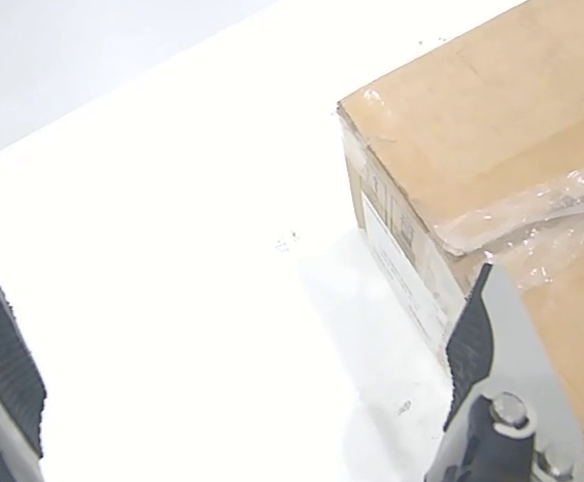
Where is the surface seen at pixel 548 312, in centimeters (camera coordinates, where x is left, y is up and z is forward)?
(-11.2, -3.1, 22.6)

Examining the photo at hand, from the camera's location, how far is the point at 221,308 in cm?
42.8

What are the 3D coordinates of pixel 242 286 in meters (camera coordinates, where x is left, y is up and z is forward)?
(0.044, -0.040, 0.434)

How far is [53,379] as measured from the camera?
0.427m

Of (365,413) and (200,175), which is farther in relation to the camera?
(200,175)

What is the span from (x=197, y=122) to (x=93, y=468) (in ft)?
1.140

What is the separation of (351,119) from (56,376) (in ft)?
1.133

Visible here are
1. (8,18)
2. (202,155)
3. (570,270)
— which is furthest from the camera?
(8,18)

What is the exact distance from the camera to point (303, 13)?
0.552 m

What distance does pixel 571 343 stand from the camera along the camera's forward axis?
0.718 feet

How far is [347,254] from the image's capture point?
0.430 m

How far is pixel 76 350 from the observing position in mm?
434

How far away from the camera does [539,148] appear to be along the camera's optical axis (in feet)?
0.855

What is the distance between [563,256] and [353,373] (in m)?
0.196

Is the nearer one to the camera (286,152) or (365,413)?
(365,413)

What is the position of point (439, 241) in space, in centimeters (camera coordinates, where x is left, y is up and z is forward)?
(-7.1, 0.0, 24.8)

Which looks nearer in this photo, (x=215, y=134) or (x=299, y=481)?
(x=299, y=481)

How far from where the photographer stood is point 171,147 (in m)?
0.510

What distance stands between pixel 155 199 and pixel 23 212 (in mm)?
160

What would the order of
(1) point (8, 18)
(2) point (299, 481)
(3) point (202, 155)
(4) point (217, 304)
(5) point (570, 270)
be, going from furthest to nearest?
(1) point (8, 18) > (3) point (202, 155) > (4) point (217, 304) > (2) point (299, 481) > (5) point (570, 270)

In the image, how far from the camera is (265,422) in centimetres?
38.4

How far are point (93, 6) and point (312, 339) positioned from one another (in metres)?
1.673

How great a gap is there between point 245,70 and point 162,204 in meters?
0.176
